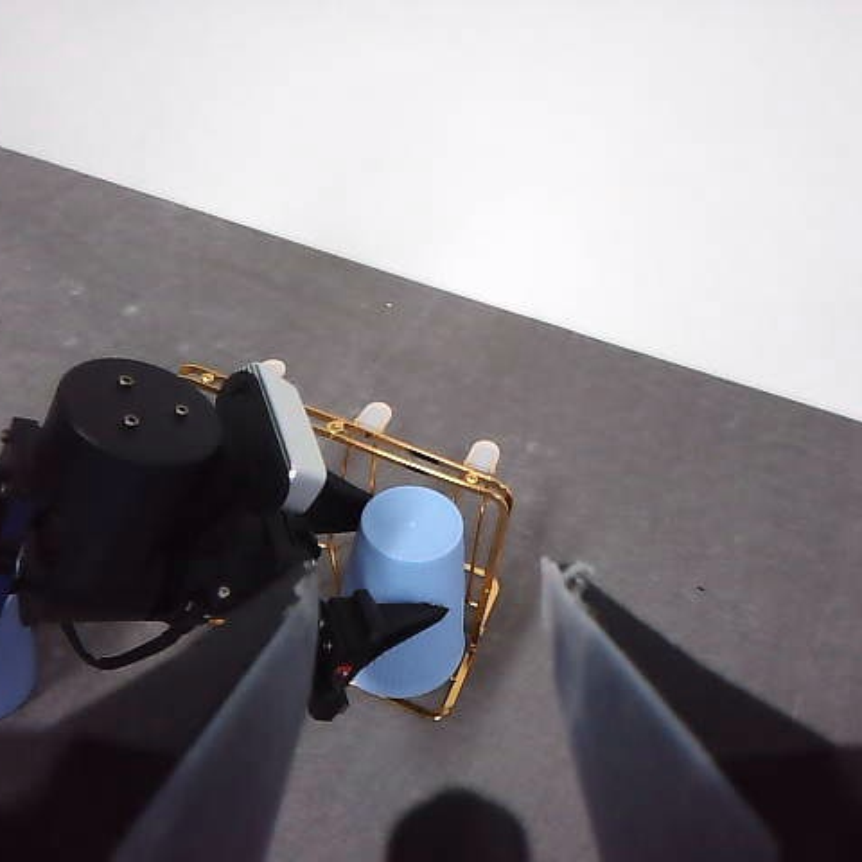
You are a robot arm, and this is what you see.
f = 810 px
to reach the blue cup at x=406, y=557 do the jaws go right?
No.
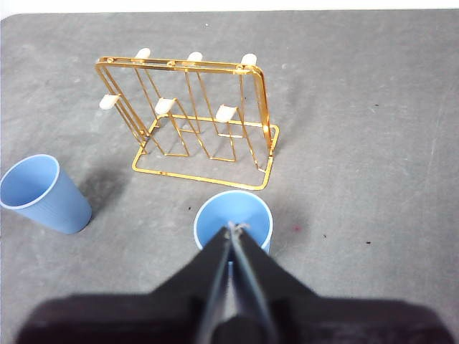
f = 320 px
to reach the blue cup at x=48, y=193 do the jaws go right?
No.
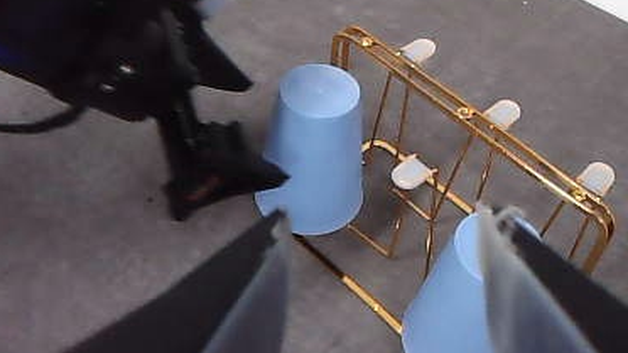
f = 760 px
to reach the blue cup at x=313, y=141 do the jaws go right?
No.
